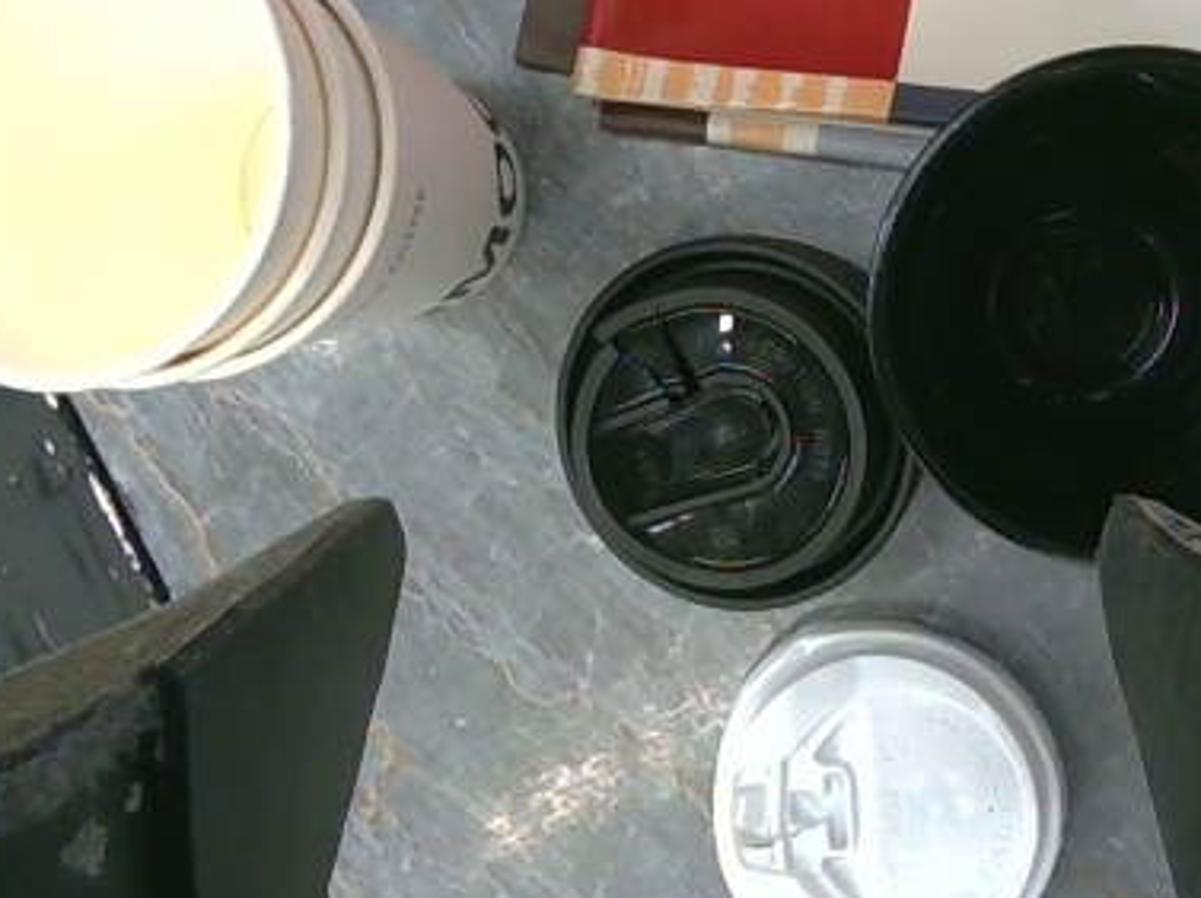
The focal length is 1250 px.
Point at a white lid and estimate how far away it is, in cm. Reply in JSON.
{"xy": [887, 769], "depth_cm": 31.1}
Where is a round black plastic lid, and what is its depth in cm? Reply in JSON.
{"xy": [731, 450], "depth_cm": 28.6}
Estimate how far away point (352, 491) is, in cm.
35.5
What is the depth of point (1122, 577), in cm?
14.5
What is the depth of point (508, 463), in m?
0.348
